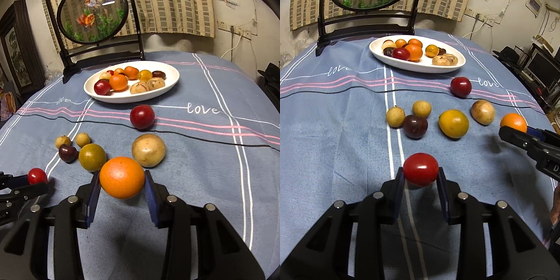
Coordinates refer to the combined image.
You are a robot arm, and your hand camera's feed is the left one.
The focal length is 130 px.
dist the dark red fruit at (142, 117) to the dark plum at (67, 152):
0.129 metres.
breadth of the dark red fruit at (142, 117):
0.041 metres.
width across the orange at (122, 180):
0.038 metres.
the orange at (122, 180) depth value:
0.100 metres.
